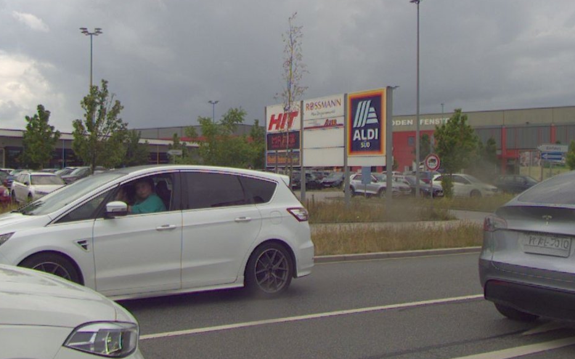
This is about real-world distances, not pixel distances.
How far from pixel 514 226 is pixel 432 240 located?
27.1ft

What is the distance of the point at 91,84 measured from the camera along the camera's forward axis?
22476 mm

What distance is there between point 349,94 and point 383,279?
15.9 metres

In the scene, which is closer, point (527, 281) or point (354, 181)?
point (527, 281)

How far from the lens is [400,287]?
841 centimetres

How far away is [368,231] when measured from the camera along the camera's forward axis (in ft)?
46.9

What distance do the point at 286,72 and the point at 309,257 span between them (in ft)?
45.4

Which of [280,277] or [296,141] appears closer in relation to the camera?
[280,277]

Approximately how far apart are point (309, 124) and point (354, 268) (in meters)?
16.6

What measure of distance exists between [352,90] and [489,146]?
2449 inches

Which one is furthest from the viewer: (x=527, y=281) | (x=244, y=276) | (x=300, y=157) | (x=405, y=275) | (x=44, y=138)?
(x=44, y=138)

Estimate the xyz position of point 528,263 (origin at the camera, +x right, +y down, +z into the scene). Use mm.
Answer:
(2130, 723, 5874)

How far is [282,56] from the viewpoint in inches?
809

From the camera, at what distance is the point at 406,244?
13.4 meters

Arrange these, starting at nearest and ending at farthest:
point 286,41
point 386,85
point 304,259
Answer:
point 304,259 < point 286,41 < point 386,85

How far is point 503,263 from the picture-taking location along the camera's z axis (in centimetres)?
602

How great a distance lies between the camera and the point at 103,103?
74.8ft

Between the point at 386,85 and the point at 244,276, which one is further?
the point at 386,85

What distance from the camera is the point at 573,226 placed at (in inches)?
220

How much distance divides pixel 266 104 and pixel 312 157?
13.6ft

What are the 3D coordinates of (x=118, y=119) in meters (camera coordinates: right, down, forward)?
(-6.62, -2.26, 23.01)

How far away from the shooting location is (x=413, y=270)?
10018 millimetres

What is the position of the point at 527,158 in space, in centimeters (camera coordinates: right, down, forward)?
(1893, -163, 5229)
